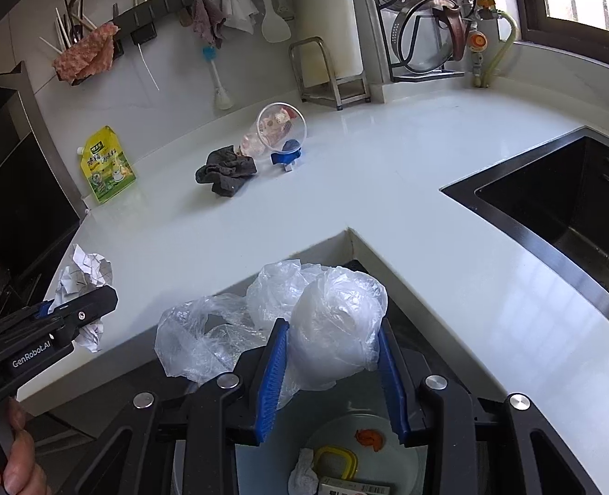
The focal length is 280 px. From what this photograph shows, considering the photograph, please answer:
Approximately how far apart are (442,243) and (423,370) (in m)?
0.139

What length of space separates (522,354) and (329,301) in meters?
0.114

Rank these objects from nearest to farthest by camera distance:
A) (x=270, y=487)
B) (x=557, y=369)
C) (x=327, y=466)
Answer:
(x=557, y=369)
(x=270, y=487)
(x=327, y=466)

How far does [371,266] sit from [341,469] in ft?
1.100

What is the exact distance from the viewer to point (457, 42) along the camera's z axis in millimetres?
360

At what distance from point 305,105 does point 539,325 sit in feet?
2.297

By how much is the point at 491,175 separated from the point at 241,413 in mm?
298

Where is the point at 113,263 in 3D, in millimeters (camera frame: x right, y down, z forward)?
(-263, 18, 325)

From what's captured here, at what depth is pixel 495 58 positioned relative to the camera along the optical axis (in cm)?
44.3

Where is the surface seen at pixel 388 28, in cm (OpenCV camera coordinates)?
(15.3, -44.0, 42.2)

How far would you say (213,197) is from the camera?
14.44 inches

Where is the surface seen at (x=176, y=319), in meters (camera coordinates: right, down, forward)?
(-0.069, 0.037, 0.137)

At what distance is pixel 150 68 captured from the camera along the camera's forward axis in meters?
0.524

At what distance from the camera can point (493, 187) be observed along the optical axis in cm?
23.5

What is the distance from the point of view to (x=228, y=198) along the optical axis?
0.346 meters

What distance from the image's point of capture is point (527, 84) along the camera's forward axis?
1.364ft

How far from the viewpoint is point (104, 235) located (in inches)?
16.56

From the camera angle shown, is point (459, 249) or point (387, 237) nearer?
point (459, 249)

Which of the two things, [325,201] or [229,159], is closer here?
[325,201]

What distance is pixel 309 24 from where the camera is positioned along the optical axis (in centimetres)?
48.0

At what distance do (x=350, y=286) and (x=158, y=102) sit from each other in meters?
0.729

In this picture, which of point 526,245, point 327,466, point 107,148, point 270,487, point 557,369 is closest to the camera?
point 557,369

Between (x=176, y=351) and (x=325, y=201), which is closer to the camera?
(x=176, y=351)
